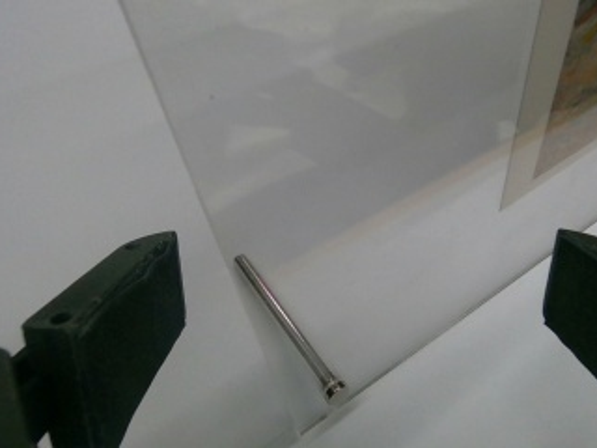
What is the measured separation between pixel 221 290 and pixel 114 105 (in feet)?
0.443

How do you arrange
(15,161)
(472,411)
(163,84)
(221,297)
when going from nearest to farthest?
(472,411) → (221,297) → (15,161) → (163,84)

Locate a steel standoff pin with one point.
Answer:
[286,327]

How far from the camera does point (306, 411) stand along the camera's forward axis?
0.131 m

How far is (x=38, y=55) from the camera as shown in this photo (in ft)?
0.854

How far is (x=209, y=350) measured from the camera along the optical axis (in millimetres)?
145

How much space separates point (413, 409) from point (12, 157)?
8.52 inches

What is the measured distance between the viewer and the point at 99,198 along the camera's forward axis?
18.9cm

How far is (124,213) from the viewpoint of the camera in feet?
0.601

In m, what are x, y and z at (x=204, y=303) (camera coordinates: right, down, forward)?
(-0.036, 0.030, 0.156)

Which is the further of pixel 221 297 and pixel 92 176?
pixel 92 176

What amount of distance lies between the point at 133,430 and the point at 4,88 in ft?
0.705

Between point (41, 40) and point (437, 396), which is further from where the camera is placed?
point (41, 40)

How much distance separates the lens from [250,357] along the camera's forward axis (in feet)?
0.468

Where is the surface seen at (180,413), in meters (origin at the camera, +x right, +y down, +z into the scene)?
(-0.038, 0.062, 0.133)

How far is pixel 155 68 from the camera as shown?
9.47 inches

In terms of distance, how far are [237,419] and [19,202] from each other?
0.142 meters

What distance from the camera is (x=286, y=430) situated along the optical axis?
128mm
